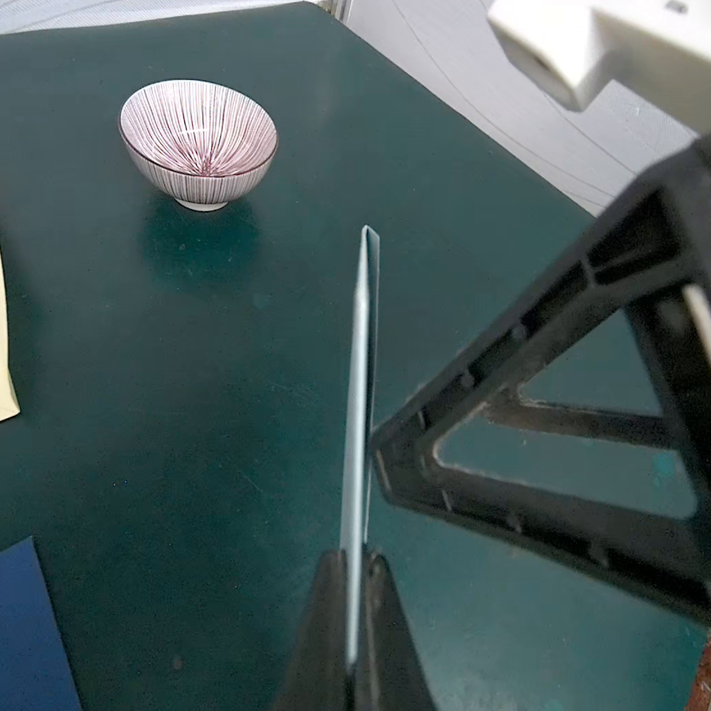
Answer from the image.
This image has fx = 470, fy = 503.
**Is the bowl at column 199, row 134 narrow enough for fingers limited to a 50 mm opening?**
No.

**Should the bowl at column 199, row 134 be slid right or left to be centred horizontally, assuming the camera doesn't move?**
Right.

